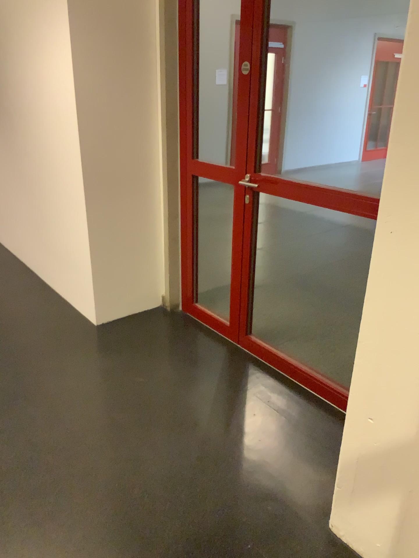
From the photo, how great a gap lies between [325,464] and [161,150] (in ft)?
6.85

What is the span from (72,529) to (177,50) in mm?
2465

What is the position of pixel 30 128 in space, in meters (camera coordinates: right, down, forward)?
(-1.24, -1.00, 3.25)

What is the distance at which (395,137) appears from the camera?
3.99 feet

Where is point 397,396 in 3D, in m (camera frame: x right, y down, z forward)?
(0.55, 0.36, 1.37)

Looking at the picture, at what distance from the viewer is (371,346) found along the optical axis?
1.38 meters

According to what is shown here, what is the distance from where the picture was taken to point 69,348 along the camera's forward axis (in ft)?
9.48

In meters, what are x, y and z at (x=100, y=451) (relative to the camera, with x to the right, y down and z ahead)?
(-0.48, 0.79, 2.07)

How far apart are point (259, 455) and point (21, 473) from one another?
3.33 ft

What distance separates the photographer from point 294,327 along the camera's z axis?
10.4ft

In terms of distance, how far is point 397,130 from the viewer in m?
1.21

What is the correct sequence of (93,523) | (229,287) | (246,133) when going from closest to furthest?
(93,523), (246,133), (229,287)

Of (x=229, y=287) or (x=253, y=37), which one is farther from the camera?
(x=229, y=287)

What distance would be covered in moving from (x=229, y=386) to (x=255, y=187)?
1.09m

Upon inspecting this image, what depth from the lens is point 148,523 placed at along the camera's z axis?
1740mm

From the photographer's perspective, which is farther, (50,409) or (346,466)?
(50,409)

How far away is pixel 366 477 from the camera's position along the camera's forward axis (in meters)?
1.52

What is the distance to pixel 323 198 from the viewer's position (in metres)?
2.17

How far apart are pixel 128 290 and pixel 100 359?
2.07ft

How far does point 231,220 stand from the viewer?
2.73 meters

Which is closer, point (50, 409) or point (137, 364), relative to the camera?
point (50, 409)

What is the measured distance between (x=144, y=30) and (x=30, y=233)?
2.04m

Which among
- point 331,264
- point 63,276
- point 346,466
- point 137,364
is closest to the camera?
point 346,466
